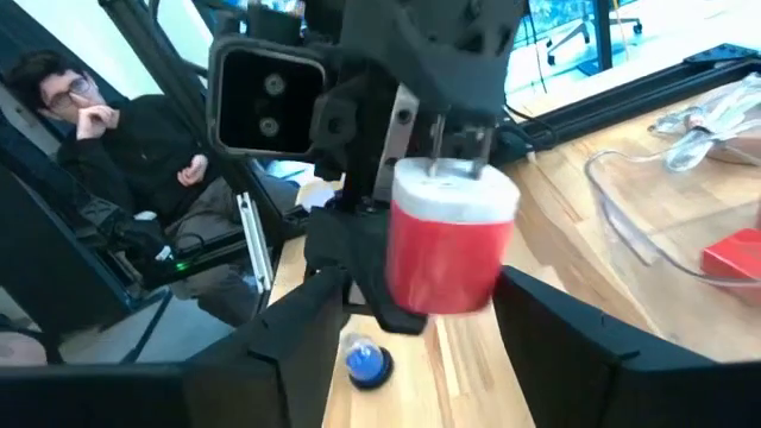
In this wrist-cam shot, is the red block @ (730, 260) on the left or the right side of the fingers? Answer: right
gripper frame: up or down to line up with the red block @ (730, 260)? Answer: down
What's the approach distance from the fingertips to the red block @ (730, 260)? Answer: 0.171 meters
